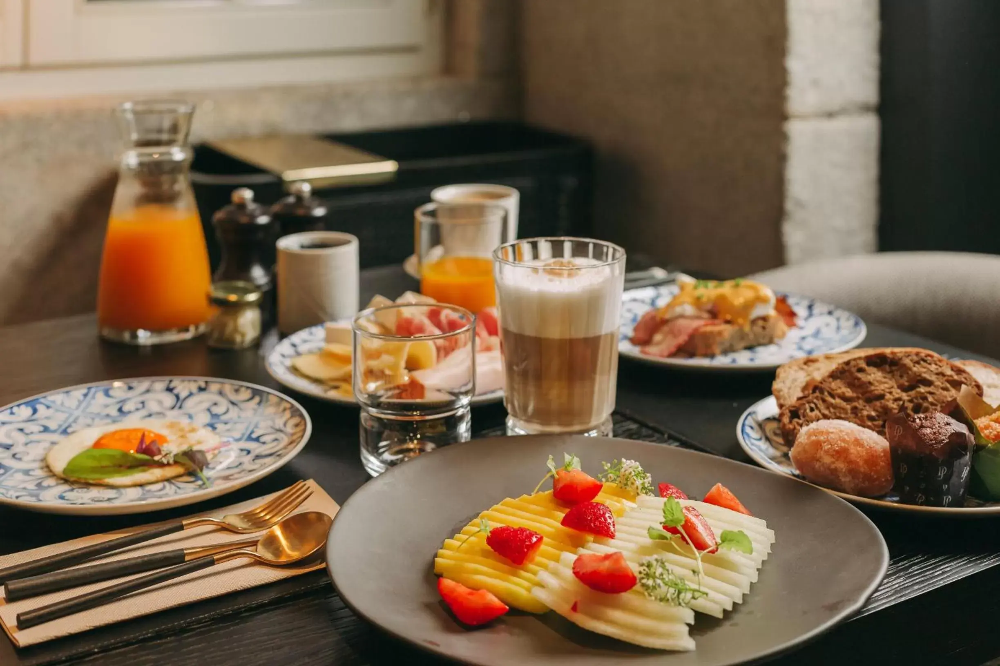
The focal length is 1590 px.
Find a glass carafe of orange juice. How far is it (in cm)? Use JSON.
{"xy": [153, 234], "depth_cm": 133.9}
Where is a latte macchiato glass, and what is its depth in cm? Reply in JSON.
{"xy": [559, 334], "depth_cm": 110.3}
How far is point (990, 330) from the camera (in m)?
1.62
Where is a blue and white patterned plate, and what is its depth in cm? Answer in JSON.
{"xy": [766, 356], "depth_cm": 128.7}
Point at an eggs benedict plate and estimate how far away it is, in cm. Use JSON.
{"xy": [729, 325], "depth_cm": 129.9}
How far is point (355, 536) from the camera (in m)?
0.95
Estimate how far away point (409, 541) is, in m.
0.96
